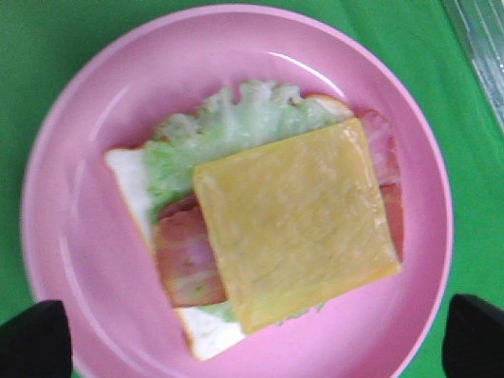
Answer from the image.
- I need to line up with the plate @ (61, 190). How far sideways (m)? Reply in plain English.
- The side-to-side move that centers the gripper on the plate @ (61, 190) is 0.085m to the left.
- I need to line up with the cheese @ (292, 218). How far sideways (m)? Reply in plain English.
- The side-to-side move that centers the gripper on the cheese @ (292, 218) is 0.018m to the right.
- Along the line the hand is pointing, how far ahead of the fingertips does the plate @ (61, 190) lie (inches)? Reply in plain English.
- Measured along the approach axis, the fingertips are short of the plate @ (61, 190) by 3.8in.
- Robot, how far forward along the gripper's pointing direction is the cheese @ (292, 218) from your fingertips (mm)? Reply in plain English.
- To be level with the cheese @ (292, 218), the gripper must still advance 99mm.
